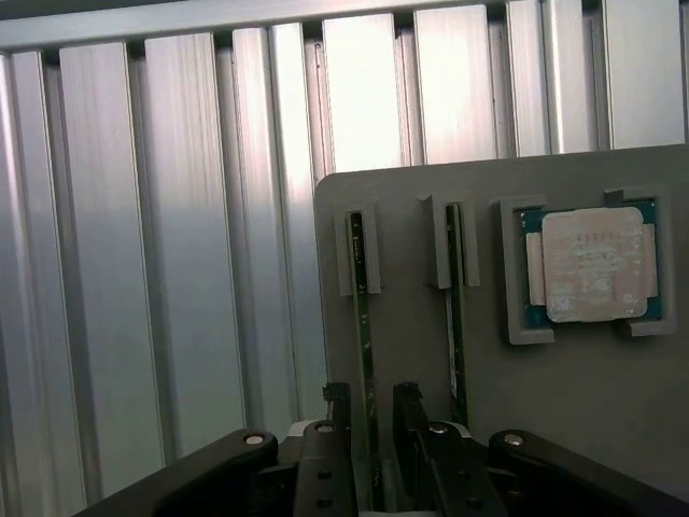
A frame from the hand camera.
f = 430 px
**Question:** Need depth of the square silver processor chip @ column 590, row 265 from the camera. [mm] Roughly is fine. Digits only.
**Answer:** 161

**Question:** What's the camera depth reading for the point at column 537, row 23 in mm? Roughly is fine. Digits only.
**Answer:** 181

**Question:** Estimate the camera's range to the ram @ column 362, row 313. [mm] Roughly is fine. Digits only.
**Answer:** 168

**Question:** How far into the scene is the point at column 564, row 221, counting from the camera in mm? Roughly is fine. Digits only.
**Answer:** 161

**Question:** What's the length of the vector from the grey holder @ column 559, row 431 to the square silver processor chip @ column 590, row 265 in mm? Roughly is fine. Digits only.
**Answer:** 71

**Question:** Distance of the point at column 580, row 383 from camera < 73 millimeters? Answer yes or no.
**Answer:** no

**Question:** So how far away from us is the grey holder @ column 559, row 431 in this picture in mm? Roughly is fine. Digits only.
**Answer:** 176

